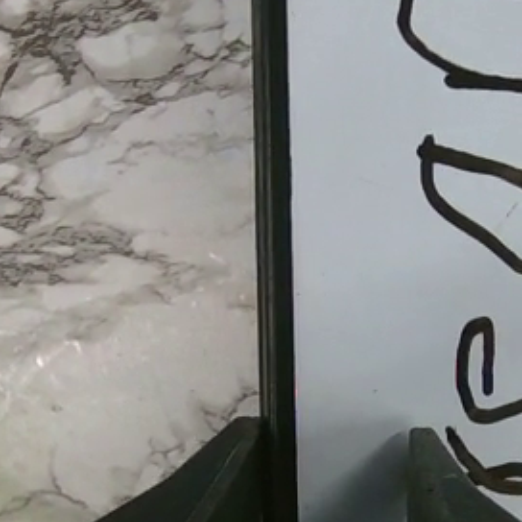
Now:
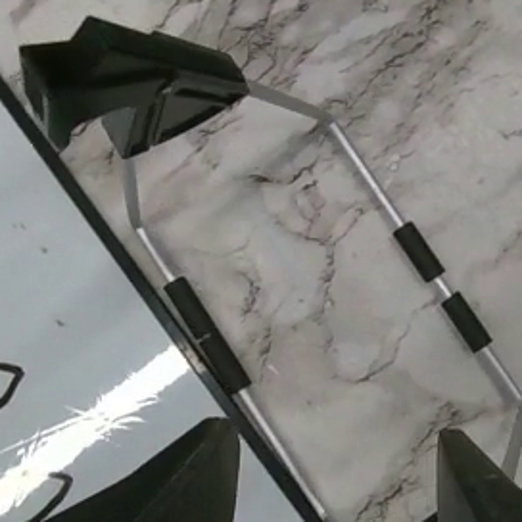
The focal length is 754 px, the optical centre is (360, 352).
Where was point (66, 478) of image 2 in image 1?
hidden
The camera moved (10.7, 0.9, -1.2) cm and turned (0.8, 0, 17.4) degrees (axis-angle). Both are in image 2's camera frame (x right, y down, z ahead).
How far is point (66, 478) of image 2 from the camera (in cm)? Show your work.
Match in image 1: hidden, so can't triangulate
Estimated depth ≈ 31.2 cm
